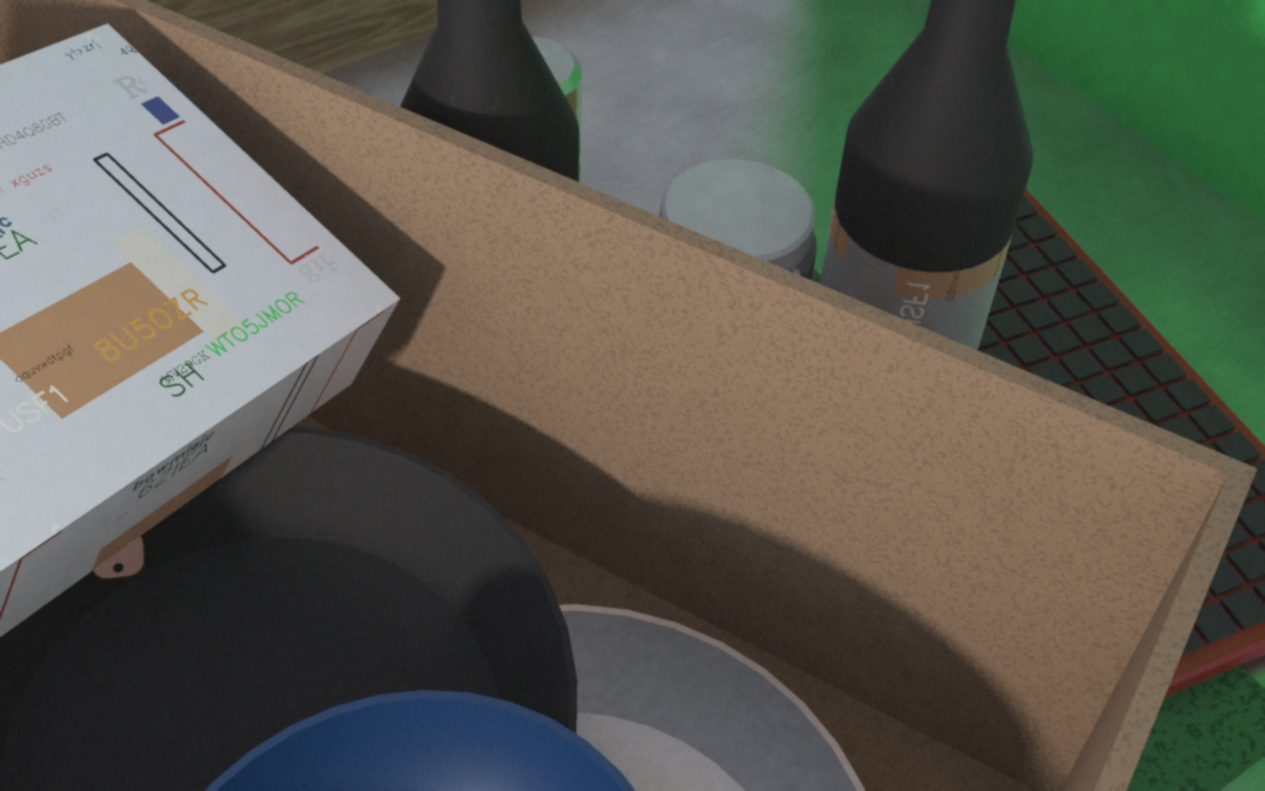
the surface at (394, 91) z-depth:
92.6 cm.
3D dist the surface at (1152, 412) to the surface at (1131, 220):
16.7 cm.
the surface at (394, 91) to the surface at (408, 180) straight line:
36.9 cm.
